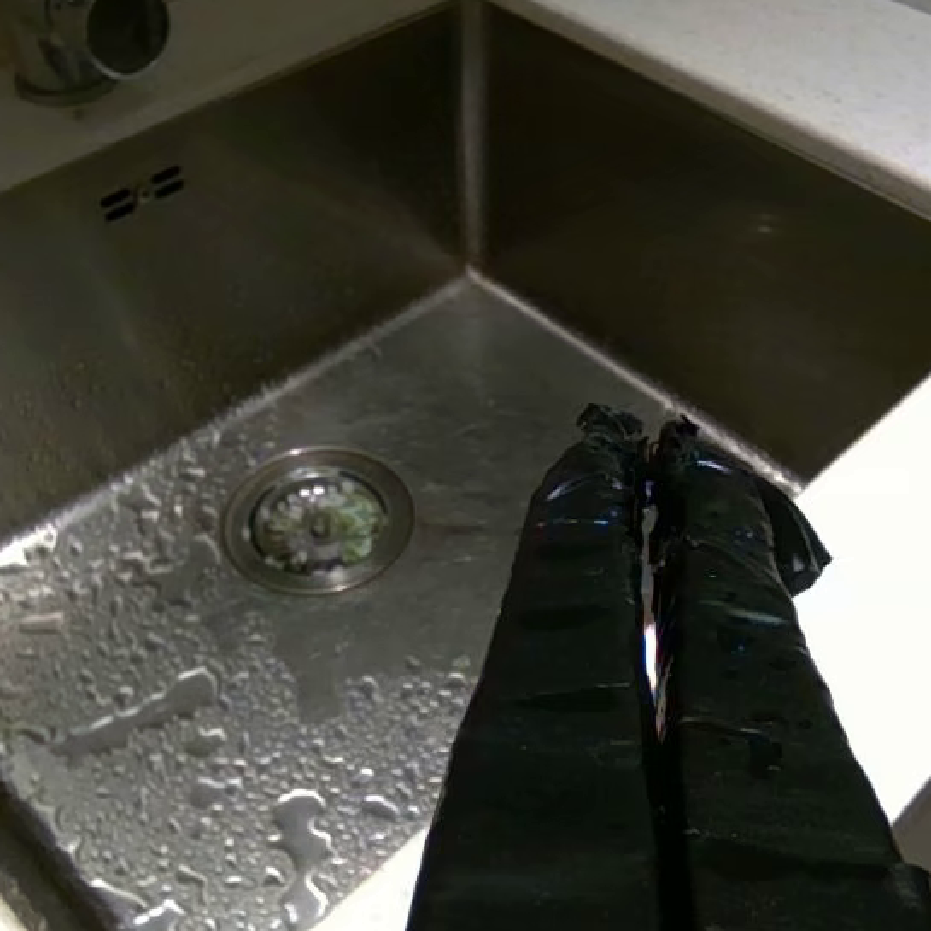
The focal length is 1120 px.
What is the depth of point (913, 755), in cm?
34.6
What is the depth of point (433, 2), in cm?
66.4
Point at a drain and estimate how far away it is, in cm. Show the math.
Position in the image: (316, 520)
Endpoints: (224, 521), (412, 521)
Size in the image = 412 - 224 = 188 px
True size ≈ 11.3 cm
Distance = focal length × true size / size in the image = 1120 × 11.3 / 188 = 67.3 cm
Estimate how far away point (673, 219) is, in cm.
66.6
